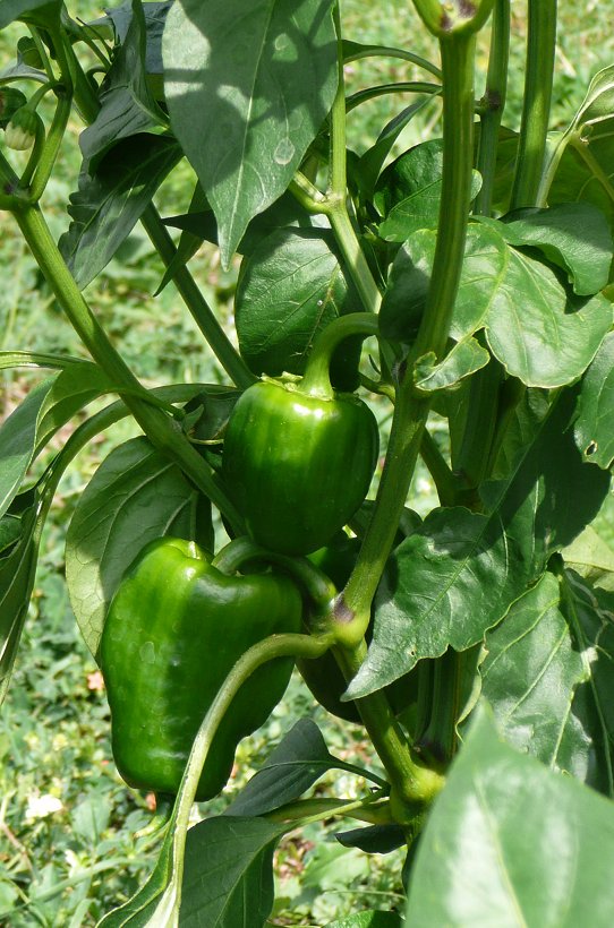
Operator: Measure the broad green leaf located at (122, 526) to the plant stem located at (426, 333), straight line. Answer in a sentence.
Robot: It's about 7.5 inches.
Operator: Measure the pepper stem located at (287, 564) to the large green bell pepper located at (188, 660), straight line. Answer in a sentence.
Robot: It's about 2.1 inches.
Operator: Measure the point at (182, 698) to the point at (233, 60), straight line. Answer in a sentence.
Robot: It's about 9.9 inches.
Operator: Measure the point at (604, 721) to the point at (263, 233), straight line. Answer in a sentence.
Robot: It's about 9.0 inches.
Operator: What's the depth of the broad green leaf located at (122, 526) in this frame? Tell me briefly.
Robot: About 29.8 inches.
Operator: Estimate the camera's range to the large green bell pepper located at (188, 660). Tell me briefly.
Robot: Looks like 27.7 inches.
